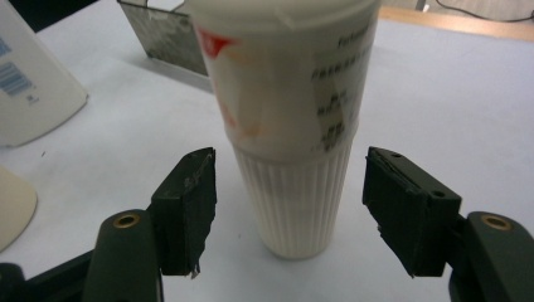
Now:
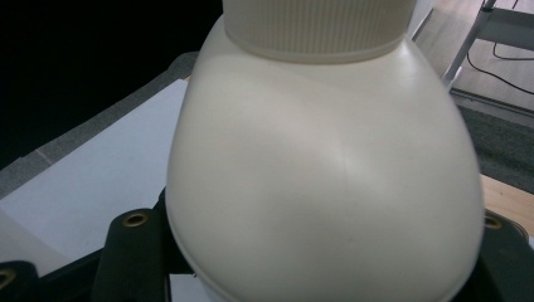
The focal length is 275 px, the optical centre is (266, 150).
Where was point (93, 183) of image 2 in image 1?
[56, 46]
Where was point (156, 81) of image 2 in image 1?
hidden
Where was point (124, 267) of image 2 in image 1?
on the gripper
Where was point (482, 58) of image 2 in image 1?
out of view
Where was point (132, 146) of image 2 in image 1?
[90, 23]
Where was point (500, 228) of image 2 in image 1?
on the gripper
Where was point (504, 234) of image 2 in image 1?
on the gripper
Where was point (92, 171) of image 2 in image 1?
[55, 40]
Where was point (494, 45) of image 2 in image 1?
out of view
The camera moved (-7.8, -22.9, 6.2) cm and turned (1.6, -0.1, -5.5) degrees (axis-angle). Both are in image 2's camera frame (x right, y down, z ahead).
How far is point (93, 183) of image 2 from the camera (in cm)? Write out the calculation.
In image 1: (56, 46)
Lens distortion: small
Corrected for the turn = (56, 46) rotated by (-1.6, 0.1, 5.5) degrees = (69, 36)
Parallax in y = 36 - 183 = -147 px
Pixels from centre = 36 - 150 = -114 px
Depth = (focal length * move down - pixels from centre * move ahead) / parallax = (275 * (-22.9) - (-114) * 6.2) / (-147) = (-6297.5 - (-706.8)) / (-147) = -5590.7 / (-147) = 38.0 cm
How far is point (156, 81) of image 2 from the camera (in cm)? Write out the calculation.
In image 1: hidden, so can't triangulate
Depth: about 157.6 cm
